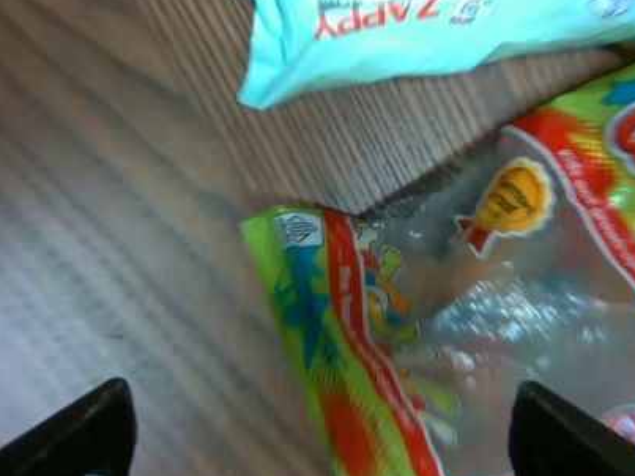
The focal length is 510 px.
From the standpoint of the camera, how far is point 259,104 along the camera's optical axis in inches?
6.15

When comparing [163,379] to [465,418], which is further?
[163,379]

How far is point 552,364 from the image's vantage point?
13.8 centimetres

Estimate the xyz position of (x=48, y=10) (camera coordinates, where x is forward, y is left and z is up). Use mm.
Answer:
(159, 85, 72)

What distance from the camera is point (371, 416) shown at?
14.8 cm

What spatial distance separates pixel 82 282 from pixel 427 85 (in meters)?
0.13

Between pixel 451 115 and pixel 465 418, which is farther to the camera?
pixel 451 115

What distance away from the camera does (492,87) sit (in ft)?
0.54

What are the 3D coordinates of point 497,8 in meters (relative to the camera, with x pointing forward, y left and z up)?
(0.132, -0.047, 0.060)

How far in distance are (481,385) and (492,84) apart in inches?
3.73

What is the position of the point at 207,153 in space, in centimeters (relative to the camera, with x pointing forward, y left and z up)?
(16.6, 3.6, 2.7)

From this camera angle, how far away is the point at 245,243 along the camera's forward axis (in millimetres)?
169

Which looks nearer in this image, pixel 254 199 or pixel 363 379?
pixel 363 379

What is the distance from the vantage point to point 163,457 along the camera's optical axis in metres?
0.18

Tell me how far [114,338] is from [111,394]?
0.09 metres

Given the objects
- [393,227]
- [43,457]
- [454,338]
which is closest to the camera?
[43,457]

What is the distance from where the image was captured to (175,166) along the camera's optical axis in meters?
0.17

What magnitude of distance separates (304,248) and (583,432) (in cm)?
8.5

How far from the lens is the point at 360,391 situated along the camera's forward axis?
148 millimetres

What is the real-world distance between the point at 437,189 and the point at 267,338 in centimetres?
7.5

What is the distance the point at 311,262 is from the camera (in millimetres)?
143

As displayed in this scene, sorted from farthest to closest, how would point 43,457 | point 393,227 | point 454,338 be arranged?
point 393,227 > point 454,338 > point 43,457

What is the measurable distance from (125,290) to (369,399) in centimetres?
8.7
